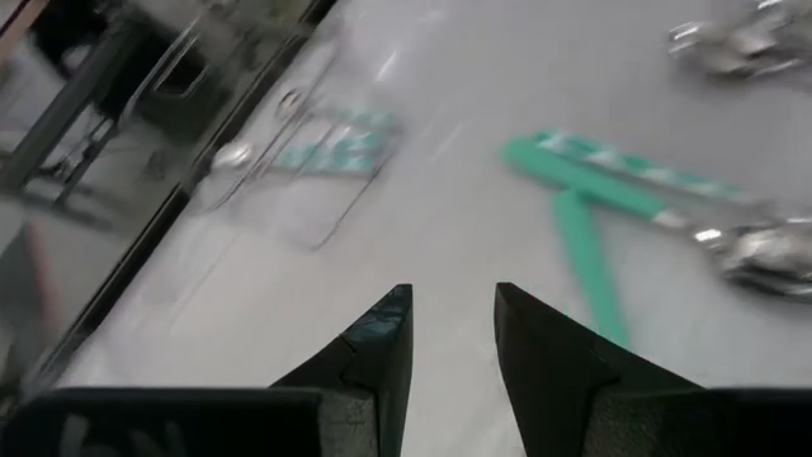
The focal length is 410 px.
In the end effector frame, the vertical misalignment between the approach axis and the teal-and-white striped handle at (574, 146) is 1.6 cm up.
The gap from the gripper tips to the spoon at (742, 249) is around 17.5 cm.
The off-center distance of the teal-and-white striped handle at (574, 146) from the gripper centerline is 9.7 cm right.
